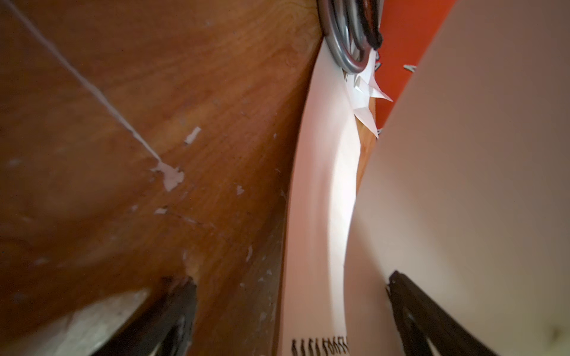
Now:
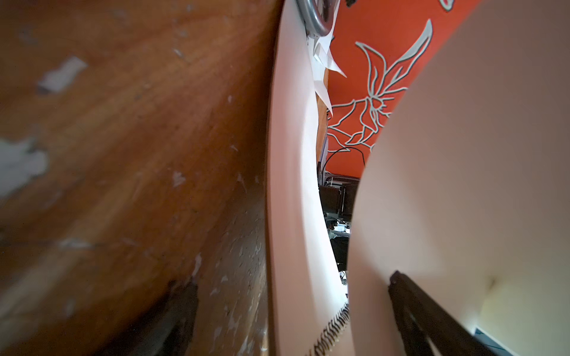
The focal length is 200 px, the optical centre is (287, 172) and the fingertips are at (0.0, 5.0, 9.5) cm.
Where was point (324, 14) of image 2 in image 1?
[360, 54]
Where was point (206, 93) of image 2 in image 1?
[259, 134]
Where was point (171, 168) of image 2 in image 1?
[236, 183]
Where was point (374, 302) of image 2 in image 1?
[373, 301]
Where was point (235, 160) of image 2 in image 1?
[278, 179]
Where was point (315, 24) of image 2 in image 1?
[348, 65]
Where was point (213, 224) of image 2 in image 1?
[262, 225]
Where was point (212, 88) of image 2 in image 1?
[262, 130]
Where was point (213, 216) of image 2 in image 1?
[261, 219]
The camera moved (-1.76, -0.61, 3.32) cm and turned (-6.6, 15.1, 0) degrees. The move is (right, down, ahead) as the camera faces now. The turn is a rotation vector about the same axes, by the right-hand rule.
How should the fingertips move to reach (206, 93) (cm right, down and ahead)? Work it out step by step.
In image 1: (259, 134)
Lens distortion: small, but non-square pixels can throw off triangulation
Depth ~ 9.2 cm
Right of the camera ~ -3.7 cm
Down from the camera ~ -3.4 cm
Offset = (right, down, depth) - fingertips = (-3.7, -3.4, 9.2) - (0.0, 5.0, 9.5) = (-3.7, -8.4, -0.3) cm
If I closed now, would that point be between the fingertips? no
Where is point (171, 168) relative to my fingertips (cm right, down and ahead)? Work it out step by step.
In image 1: (236, 183)
Lens distortion: small
Without the rotation = (236, 183) rotated by (6.6, -15.1, 0) degrees = (174, 160)
Disparity in y = 160 - 168 = -8 px, too small to triangulate
Depth ~ 7.7 cm
Right of the camera = (x - centre x) * depth / focal length = (171 - 287) * 7.7 / 200 = -4.5 cm
Down from the camera = (y - centre y) * depth / focal length = (168 - 172) * 7.7 / 200 = -0.2 cm
Offset = (right, down, depth) - fingertips = (-4.5, -0.2, 7.7) - (0.0, 5.0, 9.5) = (-4.5, -5.2, -1.8) cm
If I closed now, would that point be between the fingertips? no
